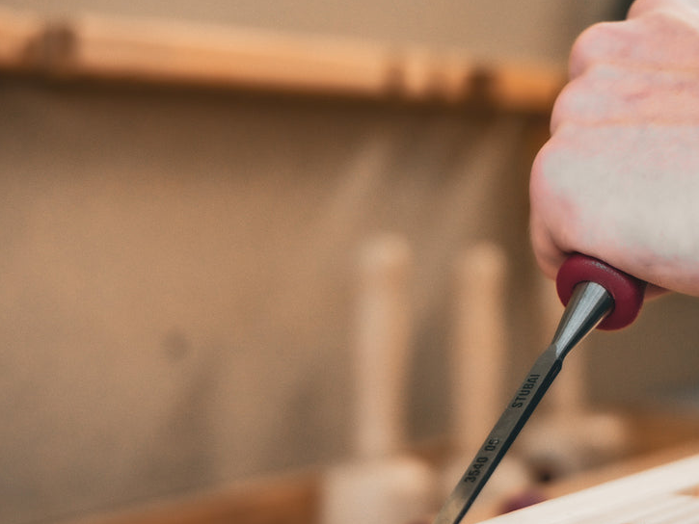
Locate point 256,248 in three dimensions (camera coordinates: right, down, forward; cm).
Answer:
(-9, -1, 106)

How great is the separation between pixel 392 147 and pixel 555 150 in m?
0.81

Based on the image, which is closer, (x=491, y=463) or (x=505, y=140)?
(x=491, y=463)

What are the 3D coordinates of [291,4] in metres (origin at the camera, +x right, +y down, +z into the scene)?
(-0.06, -0.26, 1.06)

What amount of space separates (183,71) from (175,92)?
100 millimetres

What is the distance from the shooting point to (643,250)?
1.10 ft

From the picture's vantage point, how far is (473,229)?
1258mm

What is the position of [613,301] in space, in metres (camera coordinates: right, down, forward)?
(0.09, 0.01, 0.35)

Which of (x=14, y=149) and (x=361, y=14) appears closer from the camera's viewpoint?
(x=14, y=149)

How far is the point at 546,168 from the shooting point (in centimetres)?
37

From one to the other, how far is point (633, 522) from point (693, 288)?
9 cm

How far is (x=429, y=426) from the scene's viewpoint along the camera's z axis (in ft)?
4.05

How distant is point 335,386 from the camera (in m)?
1.14

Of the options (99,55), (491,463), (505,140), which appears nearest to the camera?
(491,463)

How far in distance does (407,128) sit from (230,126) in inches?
9.4

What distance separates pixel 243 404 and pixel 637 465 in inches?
17.0

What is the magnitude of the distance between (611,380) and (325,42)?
2.19 feet

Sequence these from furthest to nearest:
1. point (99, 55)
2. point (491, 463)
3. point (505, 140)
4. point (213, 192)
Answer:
point (505, 140)
point (213, 192)
point (99, 55)
point (491, 463)

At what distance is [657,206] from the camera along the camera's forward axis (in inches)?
13.1

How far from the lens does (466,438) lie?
1.10 metres

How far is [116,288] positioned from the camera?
37.9 inches

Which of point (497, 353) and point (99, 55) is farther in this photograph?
point (497, 353)

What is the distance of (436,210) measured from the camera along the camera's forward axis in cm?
122
